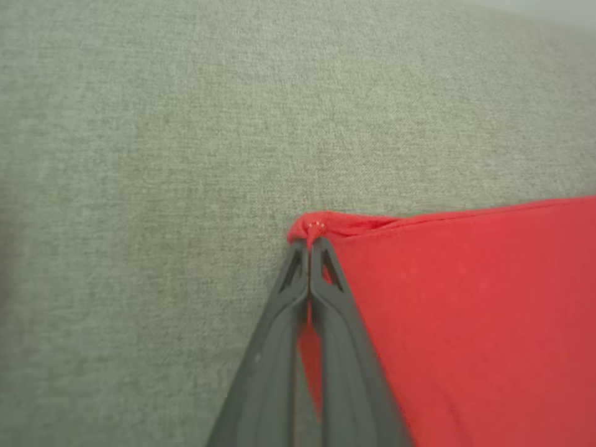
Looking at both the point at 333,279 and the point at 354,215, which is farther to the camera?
the point at 354,215

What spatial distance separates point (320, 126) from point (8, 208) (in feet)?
0.349

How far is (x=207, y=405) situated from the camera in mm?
83

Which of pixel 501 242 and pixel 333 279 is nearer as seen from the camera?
pixel 333 279

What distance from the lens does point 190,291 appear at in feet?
0.298

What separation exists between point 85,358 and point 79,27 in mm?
129

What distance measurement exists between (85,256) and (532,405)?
0.487ft

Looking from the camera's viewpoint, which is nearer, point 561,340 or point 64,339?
point 64,339

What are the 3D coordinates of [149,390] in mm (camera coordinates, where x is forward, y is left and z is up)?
(82, 40, -45)

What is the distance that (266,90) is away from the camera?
120 millimetres

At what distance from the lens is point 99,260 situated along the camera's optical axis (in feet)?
0.295

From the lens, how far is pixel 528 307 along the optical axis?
0.107 m

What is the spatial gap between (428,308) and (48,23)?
0.187m

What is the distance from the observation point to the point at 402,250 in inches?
4.23

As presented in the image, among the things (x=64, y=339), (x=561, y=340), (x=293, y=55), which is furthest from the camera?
(x=293, y=55)

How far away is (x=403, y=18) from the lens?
6.08 inches

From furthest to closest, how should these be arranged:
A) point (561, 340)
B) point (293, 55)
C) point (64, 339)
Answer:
point (293, 55) > point (561, 340) > point (64, 339)

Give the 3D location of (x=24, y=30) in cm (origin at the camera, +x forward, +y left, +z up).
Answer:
(11.7, 11.3, 8.0)

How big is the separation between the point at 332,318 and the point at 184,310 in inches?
1.78

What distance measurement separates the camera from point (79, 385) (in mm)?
80

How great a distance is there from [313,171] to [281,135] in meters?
0.019

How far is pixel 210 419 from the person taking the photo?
82 millimetres

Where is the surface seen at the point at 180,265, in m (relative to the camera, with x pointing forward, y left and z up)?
(0.093, 0.036, -0.013)
